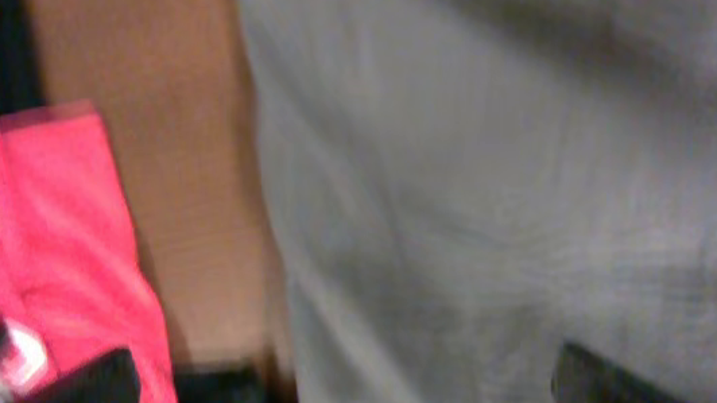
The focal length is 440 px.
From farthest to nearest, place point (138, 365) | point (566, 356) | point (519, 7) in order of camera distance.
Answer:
point (138, 365)
point (519, 7)
point (566, 356)

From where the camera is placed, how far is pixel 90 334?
0.249m

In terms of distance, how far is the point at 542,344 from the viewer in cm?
24.4

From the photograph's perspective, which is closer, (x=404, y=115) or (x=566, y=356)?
(x=566, y=356)

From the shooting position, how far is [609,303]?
0.238m

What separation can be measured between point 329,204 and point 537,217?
11.2 centimetres

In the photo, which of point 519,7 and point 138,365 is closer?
point 519,7

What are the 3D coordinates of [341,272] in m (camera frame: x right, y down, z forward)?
(-0.010, 0.041, 0.249)

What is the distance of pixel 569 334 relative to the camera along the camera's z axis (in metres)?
0.242

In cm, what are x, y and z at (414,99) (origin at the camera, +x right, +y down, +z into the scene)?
(2.9, -5.4, 23.3)

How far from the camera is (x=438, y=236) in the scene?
9.51 inches

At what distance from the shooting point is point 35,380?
245 millimetres

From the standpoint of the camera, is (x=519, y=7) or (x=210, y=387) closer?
(x=519, y=7)

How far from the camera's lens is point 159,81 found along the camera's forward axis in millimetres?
242

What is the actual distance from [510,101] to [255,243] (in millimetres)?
159

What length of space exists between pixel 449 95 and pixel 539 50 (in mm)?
50

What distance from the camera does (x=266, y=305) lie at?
25.5cm

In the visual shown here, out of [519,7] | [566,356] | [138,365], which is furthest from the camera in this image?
[138,365]

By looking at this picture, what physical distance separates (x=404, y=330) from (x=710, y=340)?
0.165 m

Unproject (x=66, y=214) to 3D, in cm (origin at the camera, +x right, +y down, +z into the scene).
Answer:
(-16.7, 0.8, 24.5)

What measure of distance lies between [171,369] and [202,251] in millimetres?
76

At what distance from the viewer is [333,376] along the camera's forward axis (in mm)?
257

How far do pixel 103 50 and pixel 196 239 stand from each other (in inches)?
4.63
